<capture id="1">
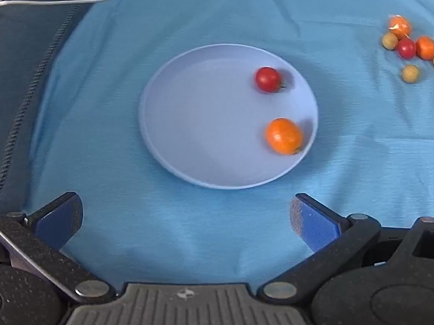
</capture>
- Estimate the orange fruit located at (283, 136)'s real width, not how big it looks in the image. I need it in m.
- 0.043 m
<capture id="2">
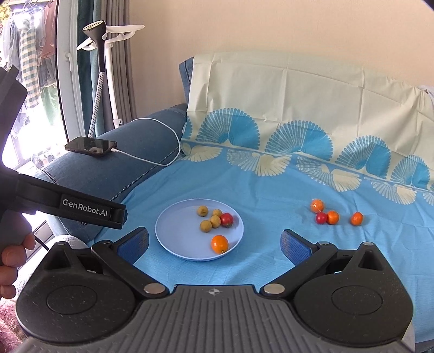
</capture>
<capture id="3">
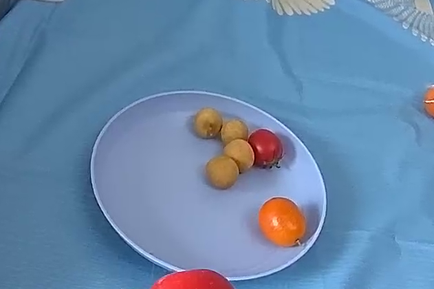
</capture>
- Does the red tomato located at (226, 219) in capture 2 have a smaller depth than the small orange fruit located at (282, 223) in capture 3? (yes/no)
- no
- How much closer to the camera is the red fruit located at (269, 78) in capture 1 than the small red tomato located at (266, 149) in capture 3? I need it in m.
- 0.081 m
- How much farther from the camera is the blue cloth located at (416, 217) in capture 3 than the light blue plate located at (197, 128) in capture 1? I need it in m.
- 0.095 m
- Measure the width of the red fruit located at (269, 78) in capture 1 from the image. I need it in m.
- 0.034 m
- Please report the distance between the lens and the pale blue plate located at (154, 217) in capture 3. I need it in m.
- 0.398 m
